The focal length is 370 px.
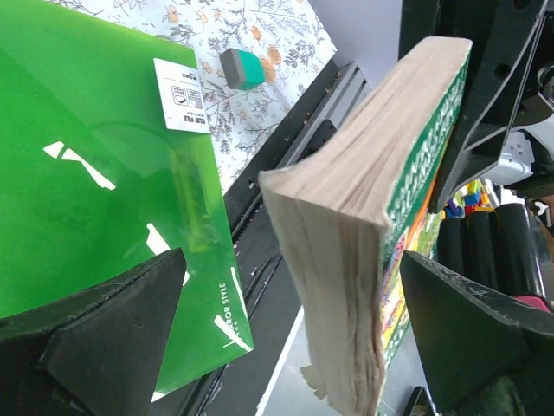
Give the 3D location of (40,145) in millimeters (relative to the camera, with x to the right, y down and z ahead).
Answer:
(-170, -45, 275)

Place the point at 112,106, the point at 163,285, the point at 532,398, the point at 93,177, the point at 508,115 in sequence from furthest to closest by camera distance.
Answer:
the point at 112,106, the point at 93,177, the point at 508,115, the point at 163,285, the point at 532,398

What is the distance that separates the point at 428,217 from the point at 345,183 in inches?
3.99

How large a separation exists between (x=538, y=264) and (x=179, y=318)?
65.6 cm

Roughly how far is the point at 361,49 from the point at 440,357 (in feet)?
2.324

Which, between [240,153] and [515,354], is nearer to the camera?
[515,354]

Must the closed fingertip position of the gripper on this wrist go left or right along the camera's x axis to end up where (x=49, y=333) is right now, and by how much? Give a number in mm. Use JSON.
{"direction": "left", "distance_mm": 48}

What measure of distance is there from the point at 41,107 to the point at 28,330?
0.266m

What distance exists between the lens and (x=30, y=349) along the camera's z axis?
67 millimetres

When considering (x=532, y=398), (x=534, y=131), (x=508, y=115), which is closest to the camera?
(x=532, y=398)

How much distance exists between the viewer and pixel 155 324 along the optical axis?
12.2 centimetres

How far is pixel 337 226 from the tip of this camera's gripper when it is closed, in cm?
4.5

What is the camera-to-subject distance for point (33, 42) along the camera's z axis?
0.290 meters

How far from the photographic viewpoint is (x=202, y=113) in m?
0.388

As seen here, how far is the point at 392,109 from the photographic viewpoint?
136mm

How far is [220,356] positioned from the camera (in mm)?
337

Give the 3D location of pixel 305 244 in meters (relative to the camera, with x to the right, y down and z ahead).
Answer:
(0.010, 0.012, 0.124)

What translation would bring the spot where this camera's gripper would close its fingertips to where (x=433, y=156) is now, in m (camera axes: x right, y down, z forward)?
(0.063, -0.043, 0.011)

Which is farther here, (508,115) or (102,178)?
(102,178)

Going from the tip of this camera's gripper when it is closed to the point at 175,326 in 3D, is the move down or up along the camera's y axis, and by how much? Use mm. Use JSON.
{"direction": "down", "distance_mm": 79}

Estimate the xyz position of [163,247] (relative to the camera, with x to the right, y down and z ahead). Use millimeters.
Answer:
(-98, 34, 327)

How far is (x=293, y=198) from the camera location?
0.365 ft

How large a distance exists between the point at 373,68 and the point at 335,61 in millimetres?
78

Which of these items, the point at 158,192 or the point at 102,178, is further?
the point at 158,192

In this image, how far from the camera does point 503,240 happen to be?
0.696 meters

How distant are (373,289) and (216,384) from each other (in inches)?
10.92

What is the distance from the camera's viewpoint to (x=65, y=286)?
262 millimetres
